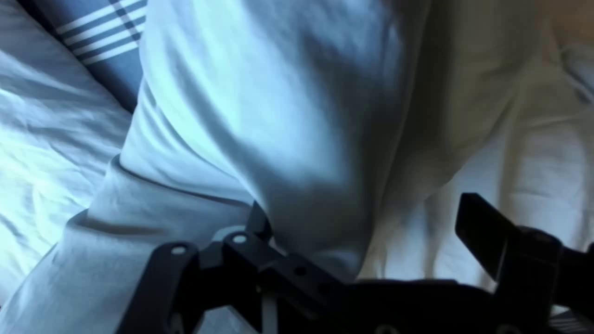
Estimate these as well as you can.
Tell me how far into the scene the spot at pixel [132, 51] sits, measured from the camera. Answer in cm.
Its depth is about 31.7 centimeters.
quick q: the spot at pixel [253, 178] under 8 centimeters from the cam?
no
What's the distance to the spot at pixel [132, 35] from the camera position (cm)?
It's about 30.7 centimeters away.
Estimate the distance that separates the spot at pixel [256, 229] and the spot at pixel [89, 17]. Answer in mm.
~290 millimeters
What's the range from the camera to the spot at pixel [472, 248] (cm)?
About 14.5 centimeters.
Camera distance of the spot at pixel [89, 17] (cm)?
30.2 centimeters from the camera.
